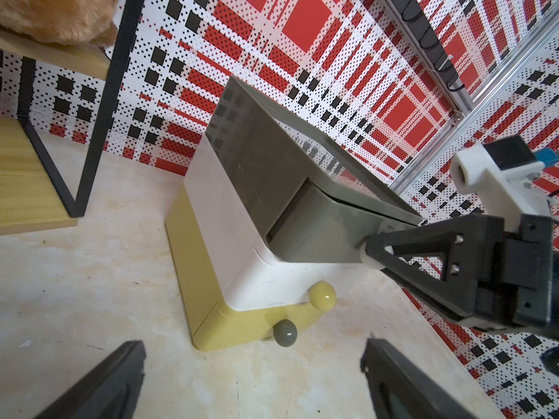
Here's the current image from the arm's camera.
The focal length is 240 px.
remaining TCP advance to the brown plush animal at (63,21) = 11.6 cm
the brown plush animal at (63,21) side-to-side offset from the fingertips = left by 11.4 cm
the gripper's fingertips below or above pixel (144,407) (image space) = above
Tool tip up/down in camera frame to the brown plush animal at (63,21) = up
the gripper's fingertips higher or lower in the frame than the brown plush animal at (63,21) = lower
